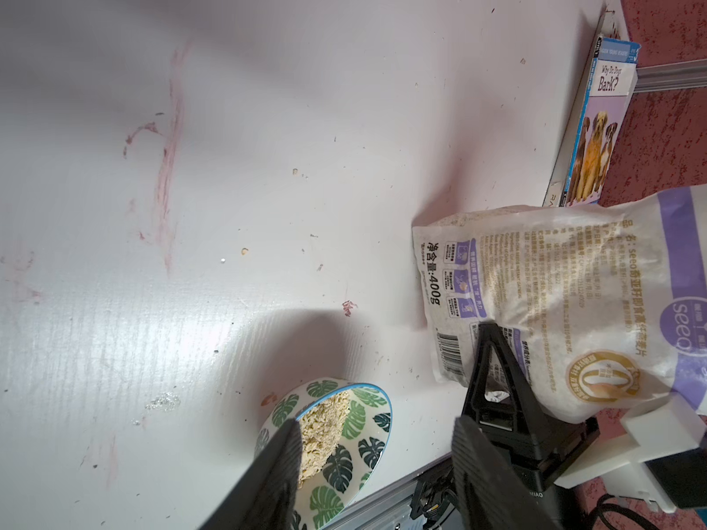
depth from camera for the point at x=440, y=412
(in centimetres) Answer in a sentence. The distance between the lens and the point at x=440, y=412 is 42.6 cm.
How much is the distance from the point at x=33, y=425 to the point at x=248, y=344 (centimetres)? Answer in a sentence. Measured point to point, the point at x=33, y=425 and the point at x=248, y=344 are 10.6 cm apart.
Can you tell me whether the point at x=511, y=378 or the point at x=33, y=425 is closer to the camera? Answer in a sentence. Of the point at x=511, y=378 and the point at x=33, y=425, the lower depth value goes to the point at x=33, y=425.
I'd like the distance from the camera to the point at x=180, y=474. (in centimetres) Answer in a sentence. From where the picture was taken, the point at x=180, y=474 is about 21.7 cm away.
So how far is the point at x=343, y=310 from the point at x=511, y=378 (centimetres)? Answer in a sentence. The Euclidean distance from the point at x=343, y=310 to the point at x=511, y=378 measures 14.2 cm.
Could you tell me how far apart the point at x=440, y=412 and the point at x=180, y=474 really are (centimetres)? Answer in a sentence. The point at x=180, y=474 lies at a distance from the point at x=440, y=412 of about 33.1 cm.
Is the gap between the camera and the point at x=459, y=251 smaller than 11 cm? (yes/no) no
Tell me the distance between the camera and the point at x=343, y=310. (in centimetres) Answer in a sentence. From the lens, the point at x=343, y=310 is about 26.4 cm away.
